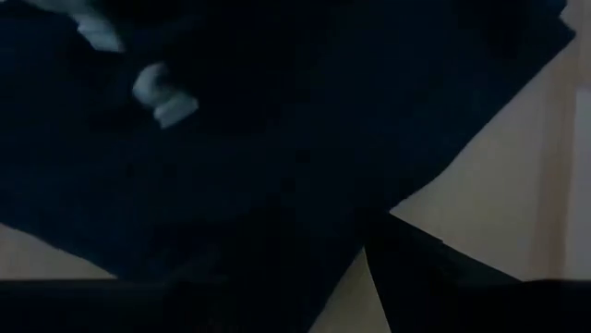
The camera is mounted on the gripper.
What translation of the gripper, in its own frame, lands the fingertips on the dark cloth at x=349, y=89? right: 0.009 m; up: 0.045 m; forward: 0.019 m
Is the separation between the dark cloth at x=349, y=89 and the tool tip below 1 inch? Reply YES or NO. NO
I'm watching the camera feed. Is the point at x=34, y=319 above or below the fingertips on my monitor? below
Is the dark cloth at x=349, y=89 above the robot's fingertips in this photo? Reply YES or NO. YES
